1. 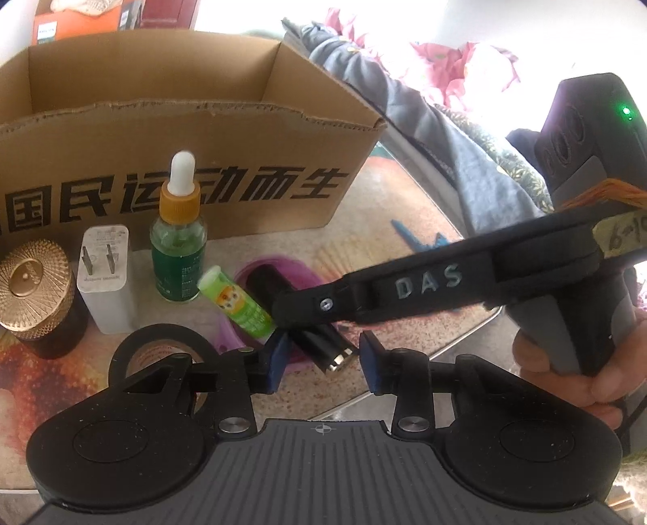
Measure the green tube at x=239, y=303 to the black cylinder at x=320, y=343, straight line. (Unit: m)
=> 0.044
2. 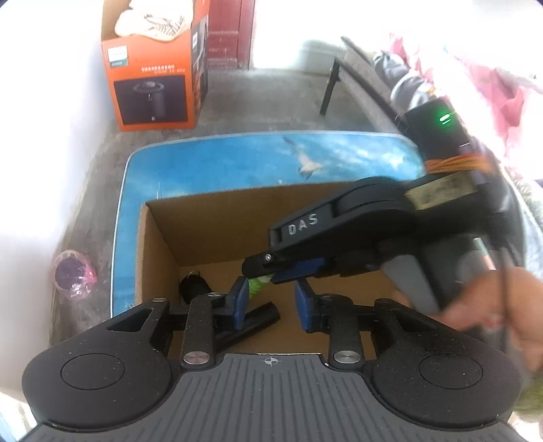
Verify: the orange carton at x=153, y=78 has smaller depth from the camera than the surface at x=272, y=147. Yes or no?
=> no
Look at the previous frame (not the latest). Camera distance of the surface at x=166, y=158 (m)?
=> 0.134
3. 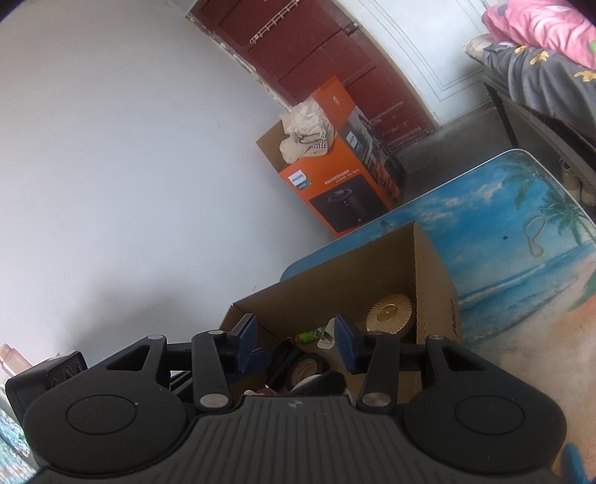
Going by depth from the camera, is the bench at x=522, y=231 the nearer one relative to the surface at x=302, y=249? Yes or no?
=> yes
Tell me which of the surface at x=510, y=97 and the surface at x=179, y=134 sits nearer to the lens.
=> surface at x=510, y=97
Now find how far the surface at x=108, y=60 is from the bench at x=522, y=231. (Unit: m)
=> 1.647
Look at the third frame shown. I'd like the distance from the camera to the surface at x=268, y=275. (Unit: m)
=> 1.244
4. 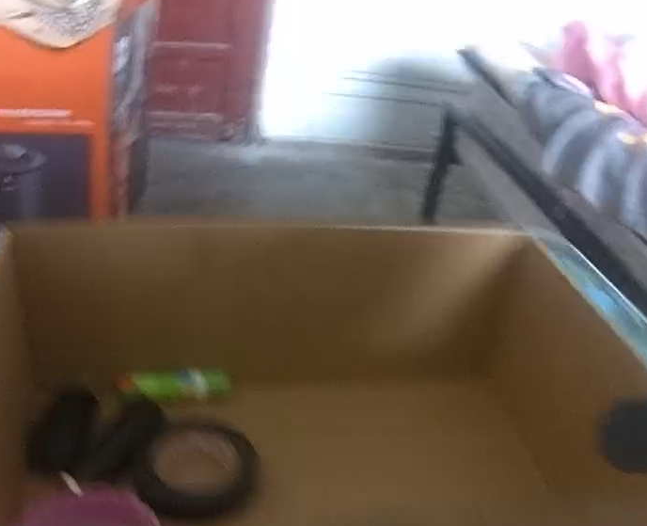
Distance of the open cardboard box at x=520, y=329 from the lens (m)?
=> 0.422
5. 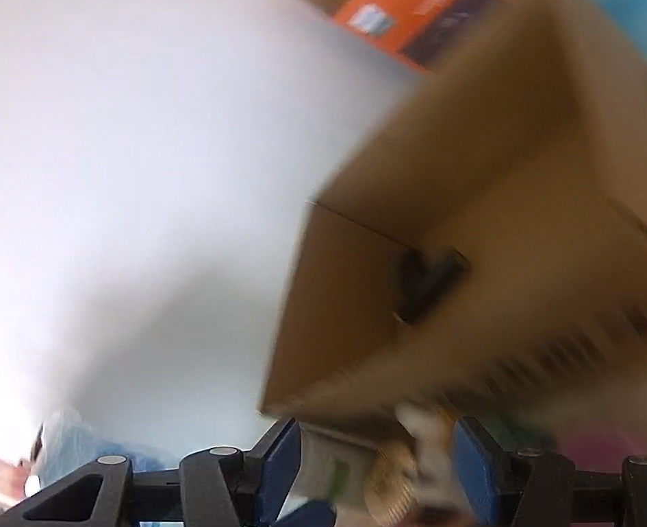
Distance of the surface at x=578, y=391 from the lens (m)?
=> 0.249
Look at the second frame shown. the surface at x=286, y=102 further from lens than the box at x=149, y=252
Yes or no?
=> yes
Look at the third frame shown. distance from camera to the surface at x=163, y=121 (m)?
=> 1.072
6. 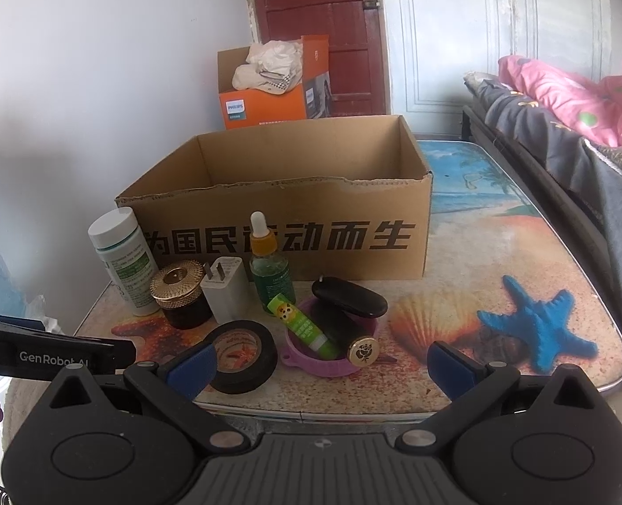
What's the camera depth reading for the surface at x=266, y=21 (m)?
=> 1.695
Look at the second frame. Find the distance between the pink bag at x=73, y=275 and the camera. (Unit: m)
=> 0.585
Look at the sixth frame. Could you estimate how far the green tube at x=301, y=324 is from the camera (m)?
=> 0.234
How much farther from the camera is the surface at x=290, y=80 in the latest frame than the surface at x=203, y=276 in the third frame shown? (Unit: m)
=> 0.202
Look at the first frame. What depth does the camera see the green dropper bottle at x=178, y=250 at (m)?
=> 0.137
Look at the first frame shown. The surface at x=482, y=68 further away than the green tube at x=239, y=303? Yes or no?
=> yes
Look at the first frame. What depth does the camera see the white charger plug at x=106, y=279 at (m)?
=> 0.115
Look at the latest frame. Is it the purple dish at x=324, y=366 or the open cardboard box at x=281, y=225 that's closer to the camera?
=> purple dish
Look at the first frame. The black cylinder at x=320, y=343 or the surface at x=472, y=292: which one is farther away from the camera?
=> black cylinder at x=320, y=343
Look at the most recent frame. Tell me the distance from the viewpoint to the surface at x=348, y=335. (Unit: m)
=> 0.214
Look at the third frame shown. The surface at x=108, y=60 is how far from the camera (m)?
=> 0.888
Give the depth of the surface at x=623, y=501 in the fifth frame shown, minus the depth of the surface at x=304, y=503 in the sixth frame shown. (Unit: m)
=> 0.027
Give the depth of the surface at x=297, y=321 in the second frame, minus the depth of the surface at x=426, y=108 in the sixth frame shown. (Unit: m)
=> -1.614
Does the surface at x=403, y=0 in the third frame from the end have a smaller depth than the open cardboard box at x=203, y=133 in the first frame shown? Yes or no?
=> no
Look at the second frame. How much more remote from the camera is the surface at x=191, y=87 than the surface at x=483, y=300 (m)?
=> 0.859
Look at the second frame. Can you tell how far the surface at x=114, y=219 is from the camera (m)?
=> 0.800
